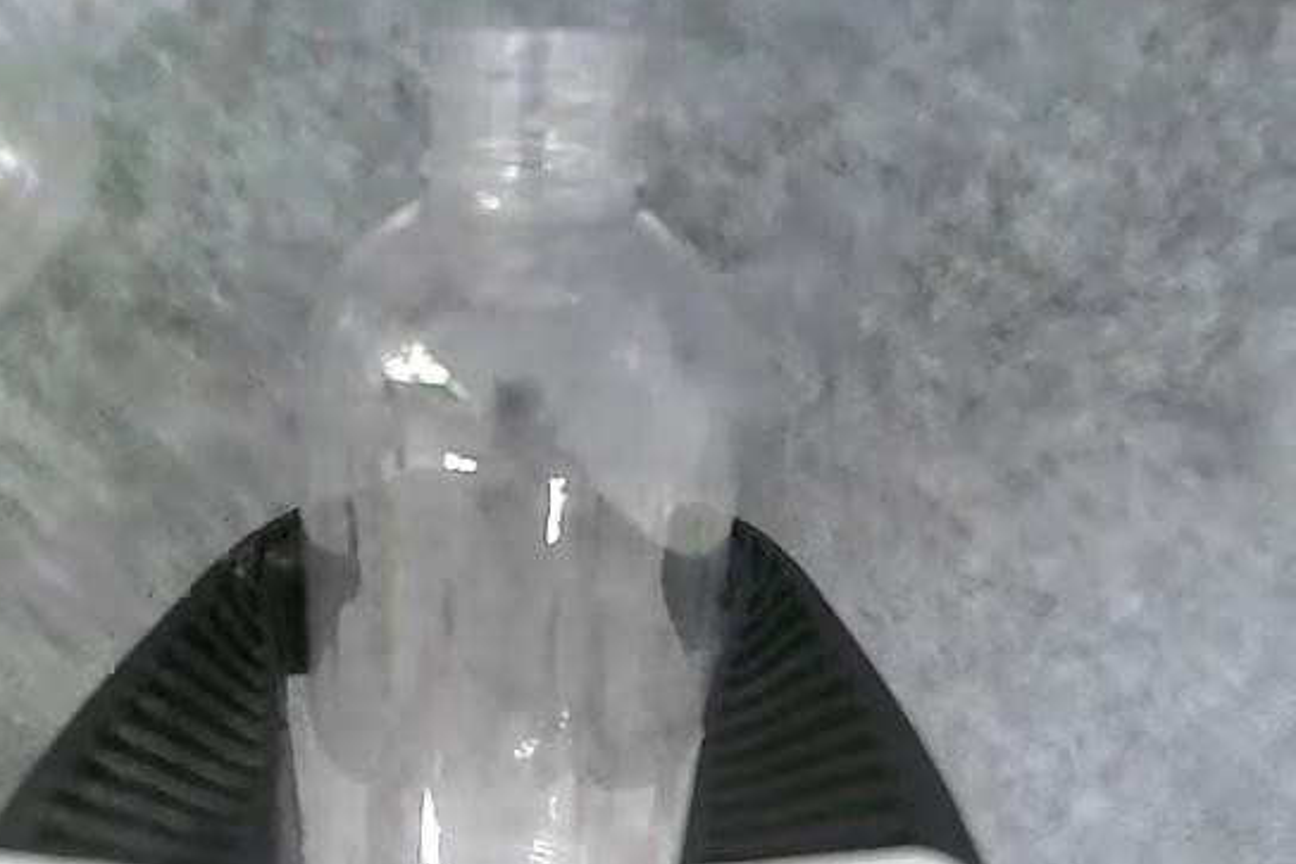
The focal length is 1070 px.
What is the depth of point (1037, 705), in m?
0.145
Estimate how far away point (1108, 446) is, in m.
0.130
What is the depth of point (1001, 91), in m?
0.112
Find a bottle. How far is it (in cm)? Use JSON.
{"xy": [530, 374], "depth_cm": 11.2}
